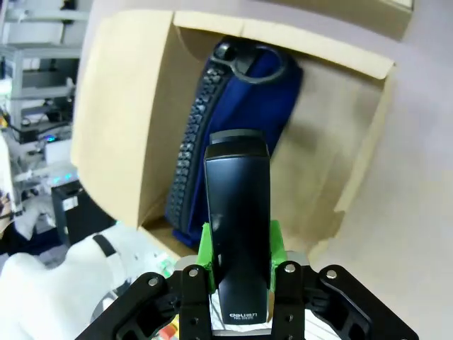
[request] Could a parallel gripper set to 5 cm close around the black stapler? Reply YES or NO.
[reply] YES
[request] Guess how far the black stapler is from the lens.
[reply] about 10.6 cm
